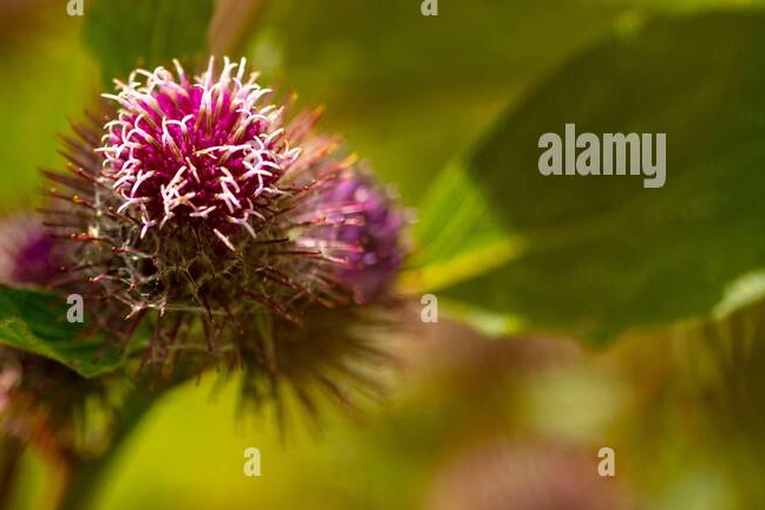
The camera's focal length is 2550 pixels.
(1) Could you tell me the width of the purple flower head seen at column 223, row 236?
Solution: About 2.4 centimetres.
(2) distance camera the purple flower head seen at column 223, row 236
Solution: That's 21.8 centimetres.
